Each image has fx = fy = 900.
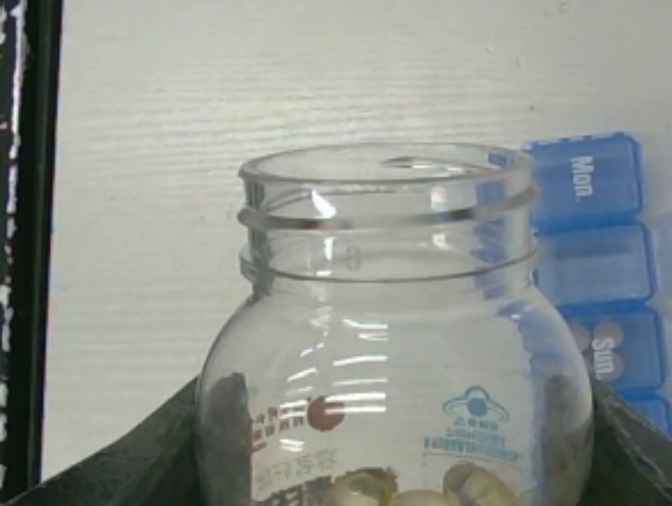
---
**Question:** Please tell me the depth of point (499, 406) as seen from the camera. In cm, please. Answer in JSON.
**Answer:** {"answer_cm": 9.9}

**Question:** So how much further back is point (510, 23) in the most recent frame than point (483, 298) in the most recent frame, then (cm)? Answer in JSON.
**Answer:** {"answer_cm": 22.0}

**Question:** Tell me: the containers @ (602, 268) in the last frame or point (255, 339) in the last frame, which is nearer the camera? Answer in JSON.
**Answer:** {"answer": "point (255, 339) in the last frame"}

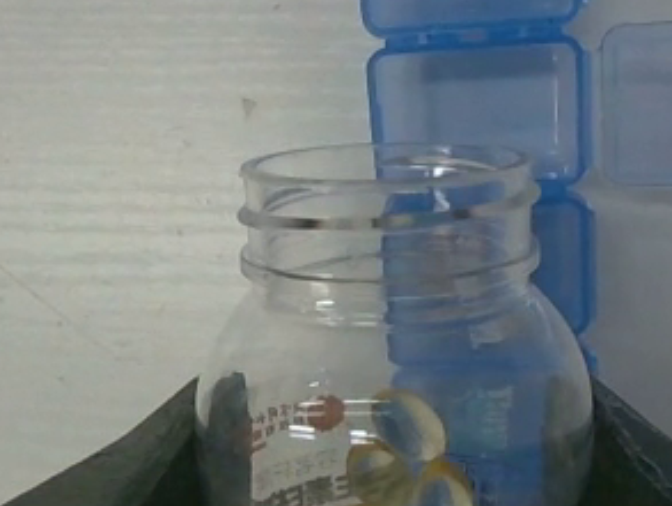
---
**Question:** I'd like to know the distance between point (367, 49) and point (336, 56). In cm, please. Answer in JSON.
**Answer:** {"answer_cm": 0.7}

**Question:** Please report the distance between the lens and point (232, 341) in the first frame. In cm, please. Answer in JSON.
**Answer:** {"answer_cm": 11.0}

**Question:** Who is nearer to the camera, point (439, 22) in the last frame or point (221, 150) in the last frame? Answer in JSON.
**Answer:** {"answer": "point (439, 22) in the last frame"}

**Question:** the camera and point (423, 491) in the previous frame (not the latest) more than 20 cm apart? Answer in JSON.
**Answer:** {"answer": false}

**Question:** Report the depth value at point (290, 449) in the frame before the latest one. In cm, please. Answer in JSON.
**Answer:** {"answer_cm": 10.0}

